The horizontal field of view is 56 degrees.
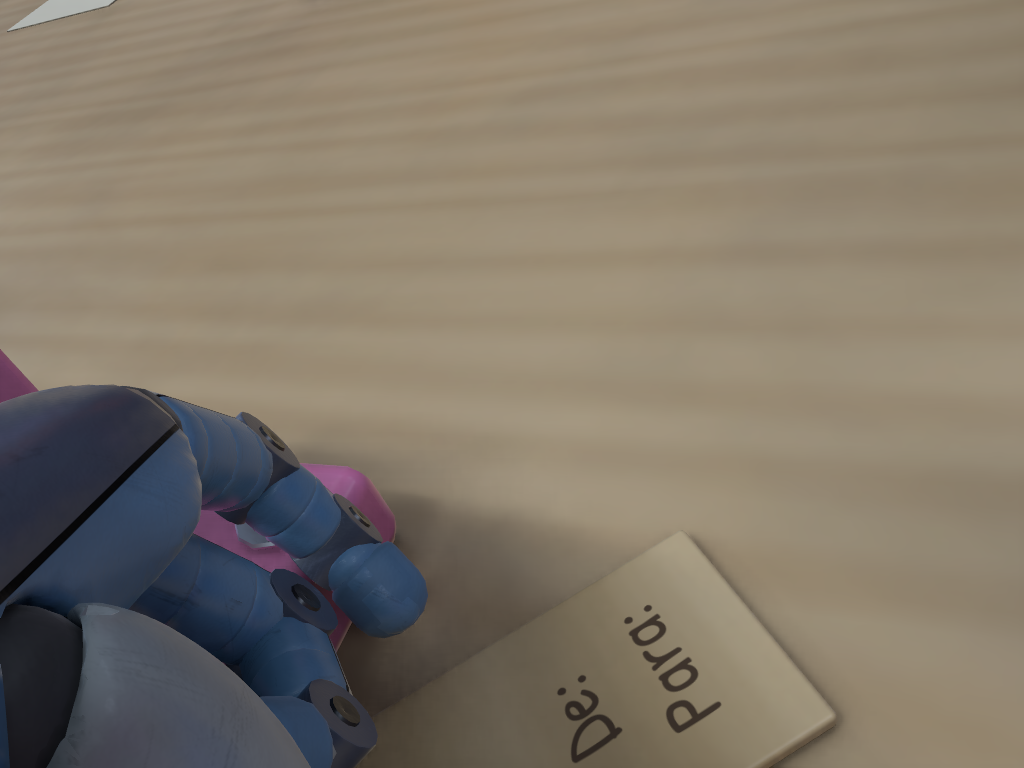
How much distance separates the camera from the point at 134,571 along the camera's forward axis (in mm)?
94

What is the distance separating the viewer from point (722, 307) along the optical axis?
218 millimetres

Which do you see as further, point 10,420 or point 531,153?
point 531,153

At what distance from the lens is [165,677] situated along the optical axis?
0.249 feet

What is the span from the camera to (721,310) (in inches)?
8.54

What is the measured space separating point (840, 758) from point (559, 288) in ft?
0.446

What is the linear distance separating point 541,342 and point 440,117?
14.4 cm

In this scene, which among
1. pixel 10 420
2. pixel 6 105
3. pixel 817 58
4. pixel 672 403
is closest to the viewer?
pixel 10 420

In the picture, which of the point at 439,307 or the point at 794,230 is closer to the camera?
the point at 794,230

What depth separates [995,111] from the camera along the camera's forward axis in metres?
0.235

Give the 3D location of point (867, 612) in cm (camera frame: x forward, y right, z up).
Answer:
(15.3, 5.7, -3.6)

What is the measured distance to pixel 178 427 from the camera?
0.115 meters

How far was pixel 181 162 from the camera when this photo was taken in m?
0.397

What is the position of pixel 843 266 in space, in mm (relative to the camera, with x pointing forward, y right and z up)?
(214, 74, 26)

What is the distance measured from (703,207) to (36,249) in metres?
0.274

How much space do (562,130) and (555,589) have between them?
174 mm

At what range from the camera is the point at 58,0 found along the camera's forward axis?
717 mm

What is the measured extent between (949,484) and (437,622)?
9.5 cm

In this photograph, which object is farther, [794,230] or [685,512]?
[794,230]

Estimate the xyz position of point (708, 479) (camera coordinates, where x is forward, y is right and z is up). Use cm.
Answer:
(18.3, 3.8, -1.8)

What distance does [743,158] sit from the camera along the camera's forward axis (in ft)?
0.846

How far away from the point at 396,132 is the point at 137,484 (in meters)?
0.268

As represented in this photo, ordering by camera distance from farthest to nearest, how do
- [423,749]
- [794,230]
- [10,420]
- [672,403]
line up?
[794,230] → [672,403] → [423,749] → [10,420]
